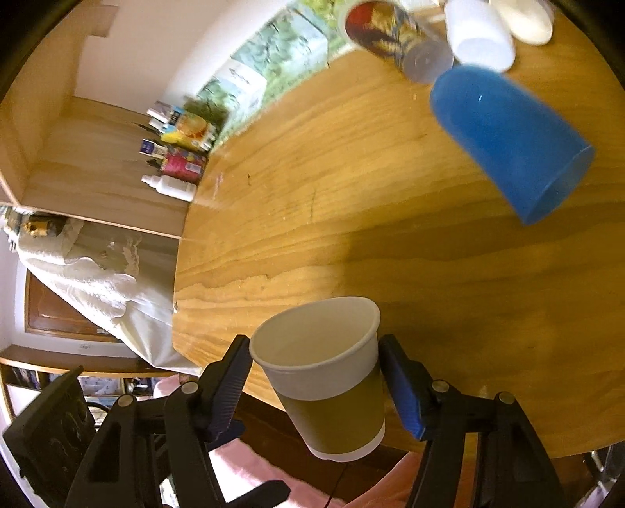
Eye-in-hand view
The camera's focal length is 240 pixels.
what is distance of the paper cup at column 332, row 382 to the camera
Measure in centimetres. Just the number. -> 8.4
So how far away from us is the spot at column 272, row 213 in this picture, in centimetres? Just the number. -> 26.6
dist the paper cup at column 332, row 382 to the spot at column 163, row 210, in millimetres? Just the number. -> 536
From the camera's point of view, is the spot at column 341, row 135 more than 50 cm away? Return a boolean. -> false
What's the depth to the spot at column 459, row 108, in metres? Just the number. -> 0.096
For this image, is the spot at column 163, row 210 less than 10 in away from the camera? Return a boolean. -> false
